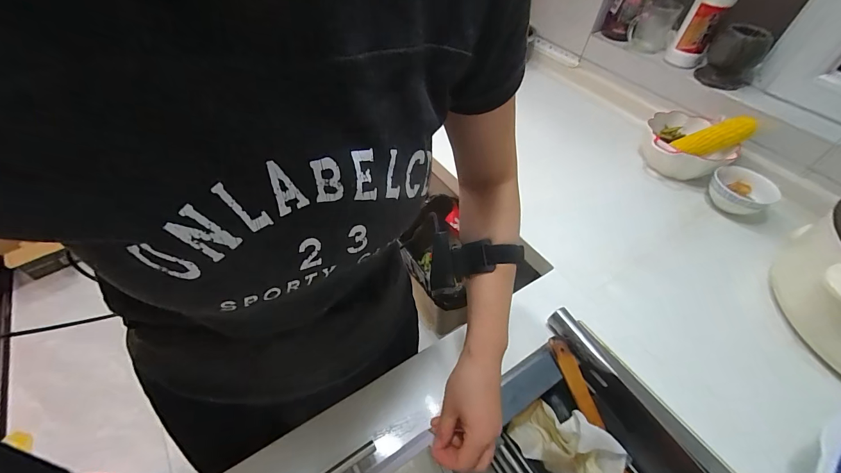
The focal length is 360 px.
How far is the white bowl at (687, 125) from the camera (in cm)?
78.4
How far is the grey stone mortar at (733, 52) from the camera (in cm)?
74.2
